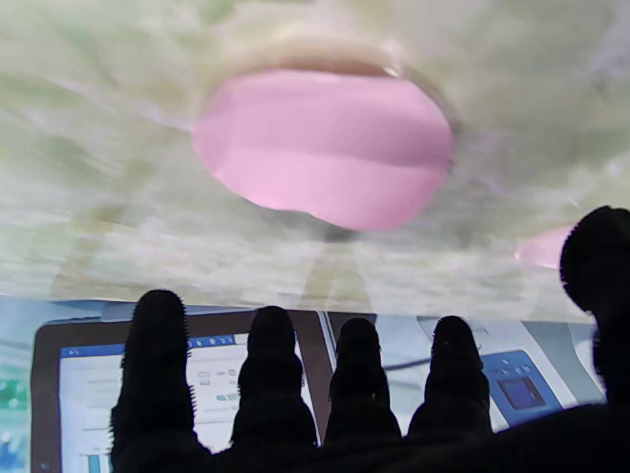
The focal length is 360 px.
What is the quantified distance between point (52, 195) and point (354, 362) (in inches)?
6.68

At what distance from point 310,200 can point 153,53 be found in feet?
0.266

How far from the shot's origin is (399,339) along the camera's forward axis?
48.8 cm

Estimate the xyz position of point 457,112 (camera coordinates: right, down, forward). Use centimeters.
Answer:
(4.7, -4.1, 11.5)

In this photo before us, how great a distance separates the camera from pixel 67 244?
26.0 cm

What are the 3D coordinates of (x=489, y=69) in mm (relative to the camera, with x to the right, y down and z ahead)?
(50, -48, 99)

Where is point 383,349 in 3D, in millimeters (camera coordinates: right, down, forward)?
(94, 154, 482)

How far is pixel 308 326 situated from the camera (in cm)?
49.8

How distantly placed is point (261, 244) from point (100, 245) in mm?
112

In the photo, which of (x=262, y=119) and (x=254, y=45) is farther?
(x=262, y=119)

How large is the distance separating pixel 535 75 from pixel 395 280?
22.1 centimetres

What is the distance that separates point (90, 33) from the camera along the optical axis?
10.0 centimetres

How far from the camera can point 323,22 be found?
0.299 feet

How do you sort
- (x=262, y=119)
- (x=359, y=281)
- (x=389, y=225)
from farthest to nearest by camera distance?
1. (x=359, y=281)
2. (x=389, y=225)
3. (x=262, y=119)

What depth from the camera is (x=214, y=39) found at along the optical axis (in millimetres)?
98

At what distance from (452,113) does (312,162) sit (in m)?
0.053

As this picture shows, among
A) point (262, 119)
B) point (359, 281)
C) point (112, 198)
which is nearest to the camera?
point (262, 119)

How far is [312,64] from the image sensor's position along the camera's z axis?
103 millimetres

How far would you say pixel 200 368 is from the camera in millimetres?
478

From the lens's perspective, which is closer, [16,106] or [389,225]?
[16,106]

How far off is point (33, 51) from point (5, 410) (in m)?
0.534

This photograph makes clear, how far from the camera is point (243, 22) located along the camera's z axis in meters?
0.093

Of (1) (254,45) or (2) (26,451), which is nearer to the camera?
(1) (254,45)
